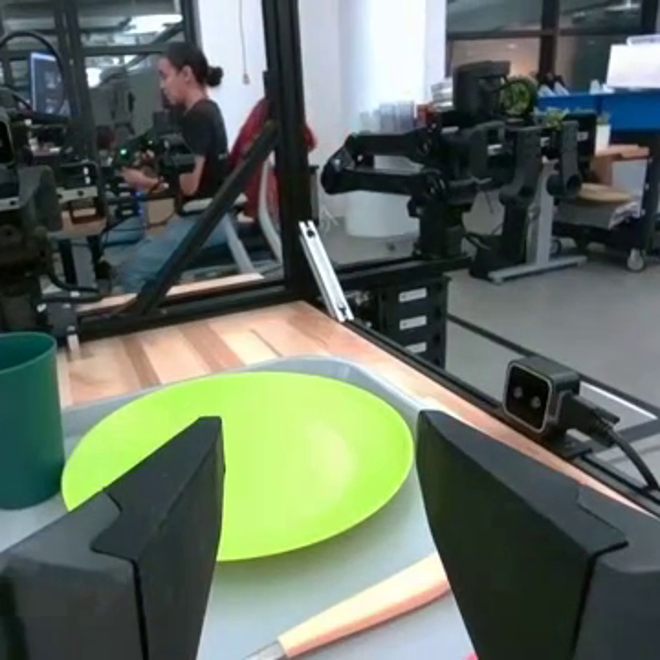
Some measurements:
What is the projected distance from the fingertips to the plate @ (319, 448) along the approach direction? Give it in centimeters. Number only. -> 29.2
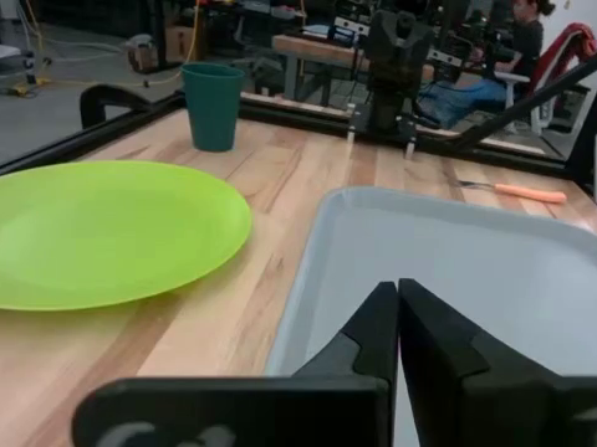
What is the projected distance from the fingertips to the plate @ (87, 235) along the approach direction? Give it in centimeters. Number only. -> 23.2
